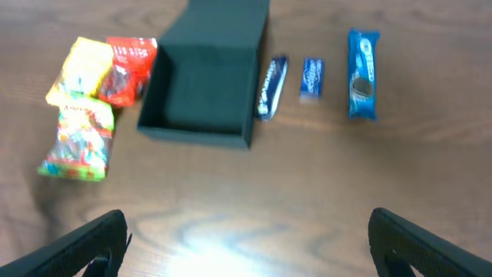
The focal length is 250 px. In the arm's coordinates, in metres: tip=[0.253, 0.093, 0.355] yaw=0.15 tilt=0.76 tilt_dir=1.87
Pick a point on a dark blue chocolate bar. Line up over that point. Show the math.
Dark blue chocolate bar: at (311, 83)
Going straight down, the gripper lands at: (273, 221)
Gap right in the image ~ 0.083 m
Gap up in the image ~ 0.254 m
Image right, in the arm's axes = (cos(yaw), sin(yaw)) = (cos(0.15), sin(0.15)) = (0.989, 0.149)
Image up, in the arm's axes = (-sin(yaw), cos(yaw)) = (-0.149, 0.989)
Move = gap right * image right + gap up * image up = 0.083 * (0.989, 0.149) + 0.254 * (-0.149, 0.989) = (0.044, 0.264) m
Goal = tip + move = (0.253, 0.093) + (0.044, 0.264) = (0.297, 0.357) m
Length of the move = sqrt(0.044**2 + 0.264**2) = 0.268 m
Lined up before moving (within 0.02 m)? 0.268 >= 0.02, so no
